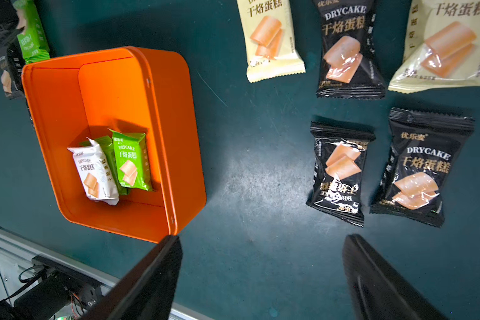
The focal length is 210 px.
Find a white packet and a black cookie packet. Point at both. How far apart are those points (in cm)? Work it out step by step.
White packet: at (100, 188), depth ≈ 27.4 cm
Black cookie packet: at (430, 136), depth ≈ 15.7 cm
Difference in the image plane ≈ 34.0 cm
Depth difference = 27.4 - 15.7 = 11.7 cm
Distance = sqrt(difference in the image plane^2 + depth difference^2) = sqrt(34.0^2 + 11.7^2) = 36.0 cm
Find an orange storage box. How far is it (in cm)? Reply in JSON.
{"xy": [123, 90], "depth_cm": 27.2}
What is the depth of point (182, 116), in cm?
22.5
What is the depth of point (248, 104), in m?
0.219
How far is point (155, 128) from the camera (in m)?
0.193
